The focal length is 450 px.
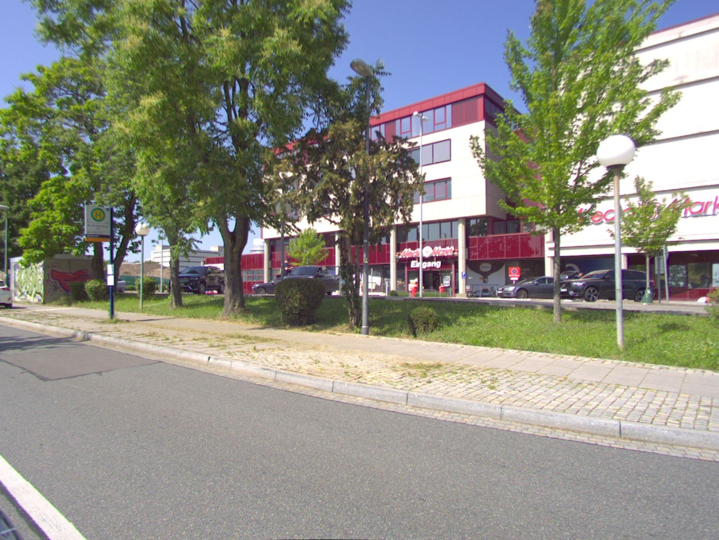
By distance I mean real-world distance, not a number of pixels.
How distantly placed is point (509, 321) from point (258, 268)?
52.9 metres

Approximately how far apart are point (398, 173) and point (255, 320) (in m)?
5.96

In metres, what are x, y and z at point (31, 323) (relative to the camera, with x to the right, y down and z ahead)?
(-9.97, 1.59, 12.96)

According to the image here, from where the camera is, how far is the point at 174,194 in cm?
1313

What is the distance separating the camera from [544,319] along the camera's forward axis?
1095 centimetres

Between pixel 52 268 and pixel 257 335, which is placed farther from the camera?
pixel 52 268

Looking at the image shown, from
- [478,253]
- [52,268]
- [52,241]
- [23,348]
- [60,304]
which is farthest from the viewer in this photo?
[478,253]

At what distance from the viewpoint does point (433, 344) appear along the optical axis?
8645 millimetres

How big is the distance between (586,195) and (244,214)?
26.2 ft

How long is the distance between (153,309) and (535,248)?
31.5 m

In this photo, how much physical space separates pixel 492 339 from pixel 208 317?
9444 mm

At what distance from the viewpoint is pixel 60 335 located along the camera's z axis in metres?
11.1

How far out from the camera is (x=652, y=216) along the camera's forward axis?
21.9 m

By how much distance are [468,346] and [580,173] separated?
15.4 feet

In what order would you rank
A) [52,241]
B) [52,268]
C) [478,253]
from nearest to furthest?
[52,241]
[52,268]
[478,253]

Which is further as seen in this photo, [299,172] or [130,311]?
[130,311]

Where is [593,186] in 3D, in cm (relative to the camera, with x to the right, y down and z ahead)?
(529, -184, 1058)

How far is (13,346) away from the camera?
9.22 m

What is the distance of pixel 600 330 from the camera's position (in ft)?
30.3

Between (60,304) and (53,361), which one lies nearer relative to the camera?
(53,361)

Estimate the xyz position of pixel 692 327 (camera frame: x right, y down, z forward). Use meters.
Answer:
(6.34, 1.06, 9.07)

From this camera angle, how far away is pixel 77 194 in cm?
2039

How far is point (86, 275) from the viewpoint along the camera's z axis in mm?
26255
